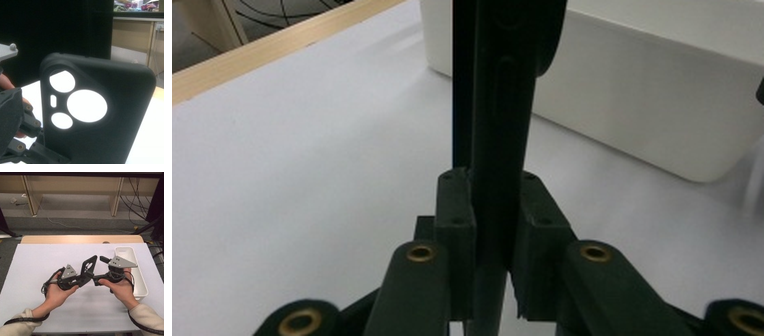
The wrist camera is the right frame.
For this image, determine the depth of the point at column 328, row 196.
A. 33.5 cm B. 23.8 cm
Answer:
B.
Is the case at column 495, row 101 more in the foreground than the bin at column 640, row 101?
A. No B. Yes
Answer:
B.
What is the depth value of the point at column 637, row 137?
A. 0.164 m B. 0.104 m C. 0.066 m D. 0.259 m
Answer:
D.
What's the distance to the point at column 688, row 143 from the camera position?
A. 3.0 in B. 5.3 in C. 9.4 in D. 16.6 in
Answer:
C.
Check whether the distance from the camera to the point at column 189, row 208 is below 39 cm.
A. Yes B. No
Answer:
A.
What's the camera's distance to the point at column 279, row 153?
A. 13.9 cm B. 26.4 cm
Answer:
B.
